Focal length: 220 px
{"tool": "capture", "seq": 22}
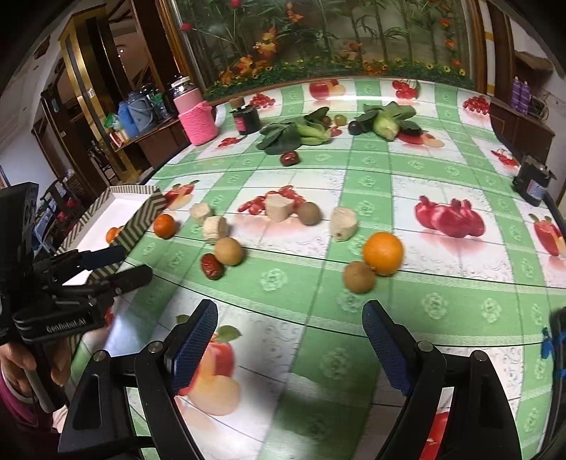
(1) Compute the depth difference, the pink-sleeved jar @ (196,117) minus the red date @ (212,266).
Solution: ~23.2 cm.
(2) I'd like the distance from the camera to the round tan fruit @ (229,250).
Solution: ~19.0 cm.
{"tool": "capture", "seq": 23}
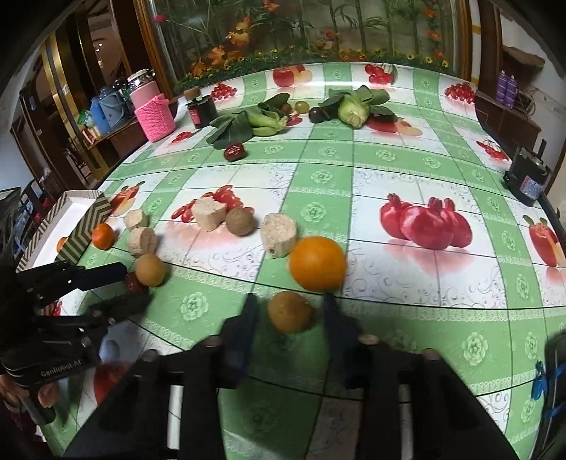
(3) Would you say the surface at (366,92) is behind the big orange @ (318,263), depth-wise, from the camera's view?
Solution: Yes.
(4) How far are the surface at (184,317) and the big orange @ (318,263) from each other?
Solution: ~10.0 cm.
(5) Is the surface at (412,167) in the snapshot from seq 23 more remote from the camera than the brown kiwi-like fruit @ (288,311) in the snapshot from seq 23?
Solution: Yes.
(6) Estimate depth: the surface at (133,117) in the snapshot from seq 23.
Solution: ~106.4 cm.
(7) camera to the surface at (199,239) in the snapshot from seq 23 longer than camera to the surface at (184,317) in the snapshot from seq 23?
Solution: Yes.
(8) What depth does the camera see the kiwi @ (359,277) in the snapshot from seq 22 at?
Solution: ~14.8 cm.
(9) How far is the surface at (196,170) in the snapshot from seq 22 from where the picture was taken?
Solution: ~37.5 cm.
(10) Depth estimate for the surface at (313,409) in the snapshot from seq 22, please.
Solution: ~11.0 cm.
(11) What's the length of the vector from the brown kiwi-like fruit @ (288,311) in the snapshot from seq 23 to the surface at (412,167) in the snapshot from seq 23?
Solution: ~20.0 cm.
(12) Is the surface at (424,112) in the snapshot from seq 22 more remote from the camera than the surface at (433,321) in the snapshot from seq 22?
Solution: Yes.
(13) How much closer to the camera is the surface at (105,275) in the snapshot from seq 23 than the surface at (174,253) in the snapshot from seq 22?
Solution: 9.8 cm.
